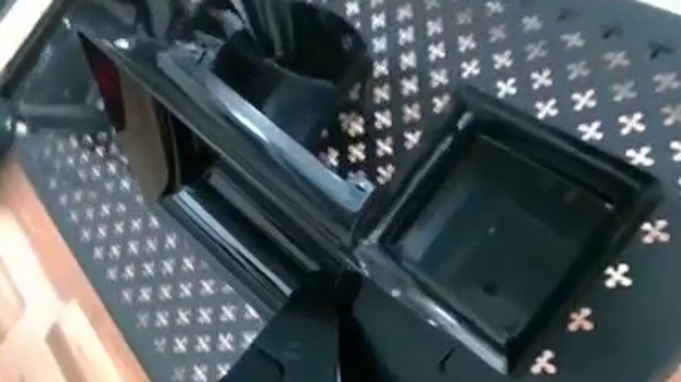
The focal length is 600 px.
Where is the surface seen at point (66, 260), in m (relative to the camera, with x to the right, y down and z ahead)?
(-0.235, 0.060, 0.489)

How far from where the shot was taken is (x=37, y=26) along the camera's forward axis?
2.038ft

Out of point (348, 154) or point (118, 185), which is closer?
point (348, 154)

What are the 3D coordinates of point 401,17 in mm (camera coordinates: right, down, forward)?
(24, -69, 238)

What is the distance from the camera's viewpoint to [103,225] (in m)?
0.276

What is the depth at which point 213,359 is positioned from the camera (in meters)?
0.221

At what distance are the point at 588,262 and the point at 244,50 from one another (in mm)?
134

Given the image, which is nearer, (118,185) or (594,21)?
(594,21)

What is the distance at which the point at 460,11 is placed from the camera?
226 millimetres

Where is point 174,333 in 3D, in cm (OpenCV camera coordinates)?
(-6.7, 5.8, 23.4)

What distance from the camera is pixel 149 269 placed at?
0.254 m

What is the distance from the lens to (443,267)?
0.587ft

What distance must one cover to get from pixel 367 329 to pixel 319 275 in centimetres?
2.4

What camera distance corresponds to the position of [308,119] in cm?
19.9

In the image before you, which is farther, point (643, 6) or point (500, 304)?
point (643, 6)

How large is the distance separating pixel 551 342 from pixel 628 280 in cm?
2.7

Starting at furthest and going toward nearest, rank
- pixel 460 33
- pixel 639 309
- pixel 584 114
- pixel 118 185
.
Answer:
pixel 118 185, pixel 460 33, pixel 584 114, pixel 639 309

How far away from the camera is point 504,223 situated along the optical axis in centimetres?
17.6

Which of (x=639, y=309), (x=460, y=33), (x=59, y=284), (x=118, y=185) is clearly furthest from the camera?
(x=59, y=284)

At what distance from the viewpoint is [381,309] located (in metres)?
0.088

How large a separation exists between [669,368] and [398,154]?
10.5 cm

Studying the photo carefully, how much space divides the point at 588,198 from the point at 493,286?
0.035 metres

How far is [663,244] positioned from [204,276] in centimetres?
15.9
